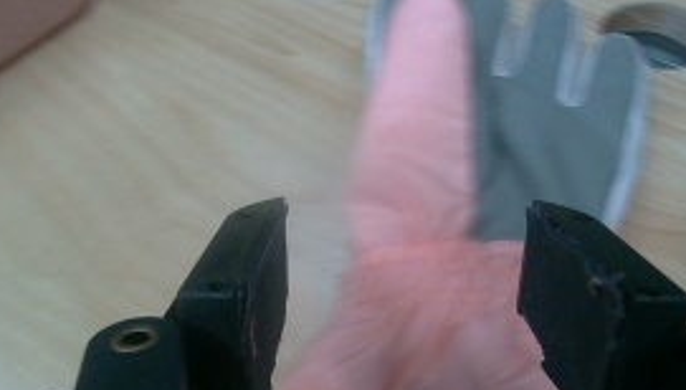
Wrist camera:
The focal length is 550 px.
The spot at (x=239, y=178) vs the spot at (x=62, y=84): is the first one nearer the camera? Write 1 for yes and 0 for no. 1
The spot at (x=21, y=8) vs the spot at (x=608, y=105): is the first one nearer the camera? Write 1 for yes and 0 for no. 0
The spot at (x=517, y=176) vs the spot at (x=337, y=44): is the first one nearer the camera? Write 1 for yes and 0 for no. 1
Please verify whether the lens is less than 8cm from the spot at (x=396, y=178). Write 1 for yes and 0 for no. 0
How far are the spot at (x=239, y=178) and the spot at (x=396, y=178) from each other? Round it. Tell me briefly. Roughly 9cm in a straight line.
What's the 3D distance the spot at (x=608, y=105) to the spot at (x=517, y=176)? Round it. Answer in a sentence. They're about 6cm apart.
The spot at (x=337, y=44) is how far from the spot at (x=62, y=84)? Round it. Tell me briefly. Around 14cm, point to point.
